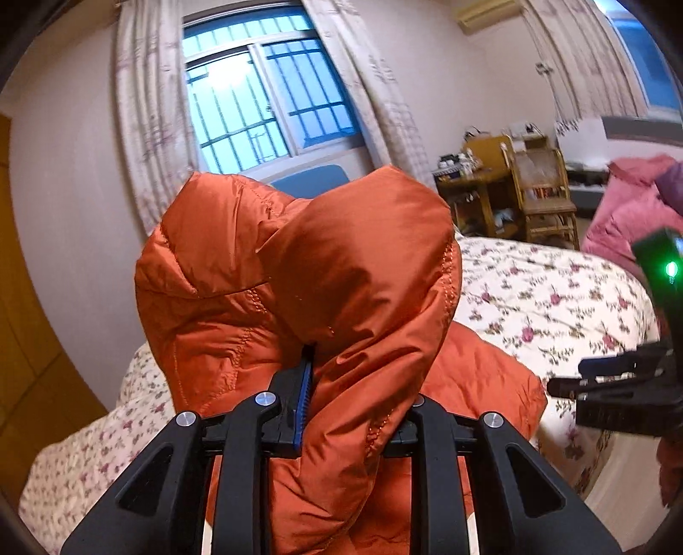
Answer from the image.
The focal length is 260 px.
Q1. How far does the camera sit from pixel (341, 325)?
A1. 0.3 feet.

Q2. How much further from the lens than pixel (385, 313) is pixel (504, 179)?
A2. 4.6 feet.

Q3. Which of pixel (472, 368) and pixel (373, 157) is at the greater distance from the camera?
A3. Pixel (373, 157).

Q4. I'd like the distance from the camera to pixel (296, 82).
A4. 4.9 feet.

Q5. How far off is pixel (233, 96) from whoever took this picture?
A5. 4.4 feet.

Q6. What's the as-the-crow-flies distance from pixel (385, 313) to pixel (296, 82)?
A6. 6.8 feet.

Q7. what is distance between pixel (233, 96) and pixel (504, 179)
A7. 6.4 feet.

